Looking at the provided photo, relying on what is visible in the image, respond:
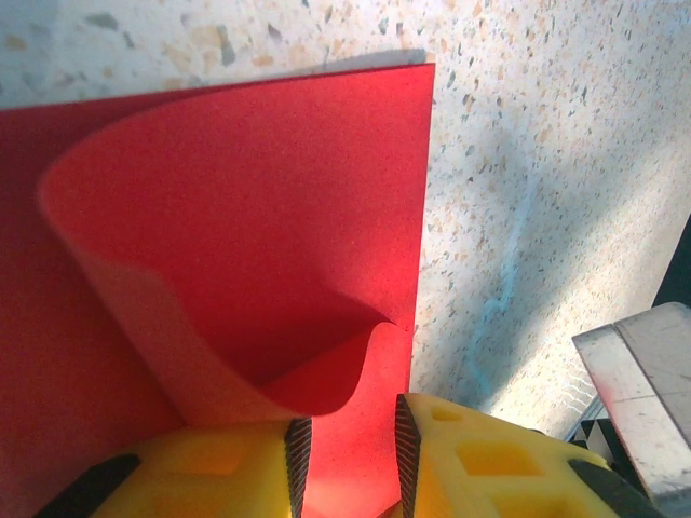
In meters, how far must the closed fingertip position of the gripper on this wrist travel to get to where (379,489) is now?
0.053

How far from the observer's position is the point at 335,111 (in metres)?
0.069

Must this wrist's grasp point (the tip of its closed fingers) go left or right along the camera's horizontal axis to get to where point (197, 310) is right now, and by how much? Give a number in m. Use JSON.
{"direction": "left", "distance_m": 0.024}

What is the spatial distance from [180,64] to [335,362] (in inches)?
2.49

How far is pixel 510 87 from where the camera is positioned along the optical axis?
10.8 cm

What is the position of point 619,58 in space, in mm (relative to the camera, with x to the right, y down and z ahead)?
(100, -73, 152)

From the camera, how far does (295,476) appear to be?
0.256ft

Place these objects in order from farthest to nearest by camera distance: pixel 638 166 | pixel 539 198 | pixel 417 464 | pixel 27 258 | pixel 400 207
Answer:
1. pixel 638 166
2. pixel 539 198
3. pixel 400 207
4. pixel 417 464
5. pixel 27 258

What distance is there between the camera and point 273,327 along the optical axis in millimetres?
77

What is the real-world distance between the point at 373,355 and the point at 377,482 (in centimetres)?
5.2

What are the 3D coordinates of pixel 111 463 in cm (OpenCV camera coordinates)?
(-3.4, 2.9, 6.0)

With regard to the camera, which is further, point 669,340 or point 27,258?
point 669,340

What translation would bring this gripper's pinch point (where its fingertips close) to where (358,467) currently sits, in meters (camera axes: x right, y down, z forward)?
(0.002, 0.024, 0.022)

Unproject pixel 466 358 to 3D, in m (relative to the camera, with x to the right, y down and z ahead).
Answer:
(0.044, 0.036, 0.151)

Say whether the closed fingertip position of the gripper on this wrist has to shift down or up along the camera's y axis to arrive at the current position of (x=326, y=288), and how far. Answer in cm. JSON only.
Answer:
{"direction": "up", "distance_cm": 2.8}

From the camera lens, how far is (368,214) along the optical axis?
0.084m

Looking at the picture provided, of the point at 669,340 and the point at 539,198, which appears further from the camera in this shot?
the point at 539,198

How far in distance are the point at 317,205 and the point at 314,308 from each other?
0.069 ft

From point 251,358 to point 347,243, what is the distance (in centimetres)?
2.8

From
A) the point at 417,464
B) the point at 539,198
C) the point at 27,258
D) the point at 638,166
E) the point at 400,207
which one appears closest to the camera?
the point at 27,258

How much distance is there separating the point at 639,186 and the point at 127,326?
0.909ft

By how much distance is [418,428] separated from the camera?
0.070 metres

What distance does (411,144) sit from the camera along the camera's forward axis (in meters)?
0.085

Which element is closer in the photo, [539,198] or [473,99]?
[473,99]

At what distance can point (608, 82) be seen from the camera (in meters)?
0.153

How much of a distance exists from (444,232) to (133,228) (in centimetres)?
7.8

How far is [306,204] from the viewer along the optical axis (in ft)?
0.236
